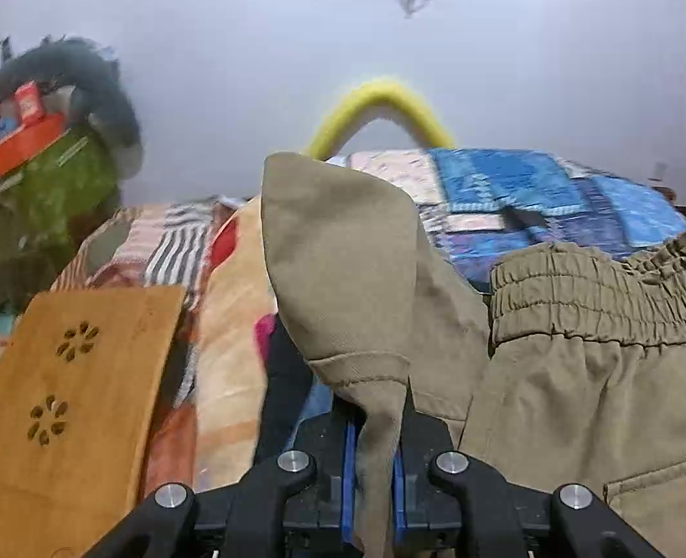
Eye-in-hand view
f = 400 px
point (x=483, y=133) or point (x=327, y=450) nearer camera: point (x=327, y=450)
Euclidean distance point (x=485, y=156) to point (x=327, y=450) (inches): 26
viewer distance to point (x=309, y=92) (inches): 47
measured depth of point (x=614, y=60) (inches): 41
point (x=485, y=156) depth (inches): 25
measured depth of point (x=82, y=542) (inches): 11
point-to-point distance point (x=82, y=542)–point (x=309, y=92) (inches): 50
